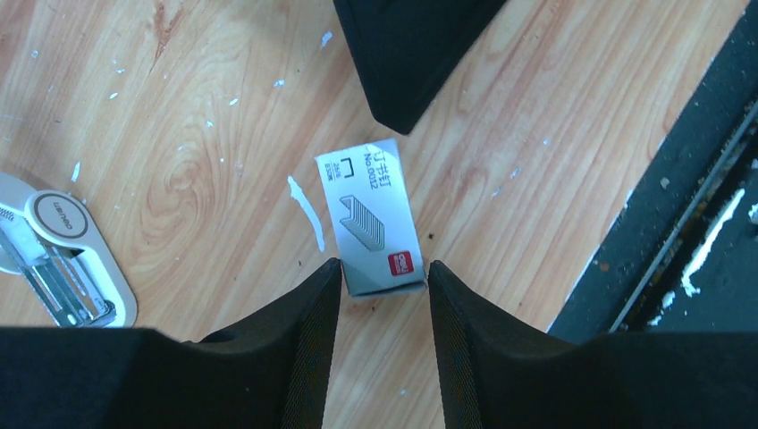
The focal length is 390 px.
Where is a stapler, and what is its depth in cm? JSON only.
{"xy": [54, 249], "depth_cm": 15.3}
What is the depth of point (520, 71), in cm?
15.1
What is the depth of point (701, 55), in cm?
14.6
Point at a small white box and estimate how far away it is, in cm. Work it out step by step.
Pixel: (361, 169)
Edges: (355, 146), (388, 294)
Span in the image = sqrt((388 - 355)^2 + (294 - 146)^2) = 152 px
Actual span ≈ 5.7 cm
Distance = focal length * actual span / span in the image = 390 * 5.7 / 152 = 14.6 cm
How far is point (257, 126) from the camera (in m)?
0.16
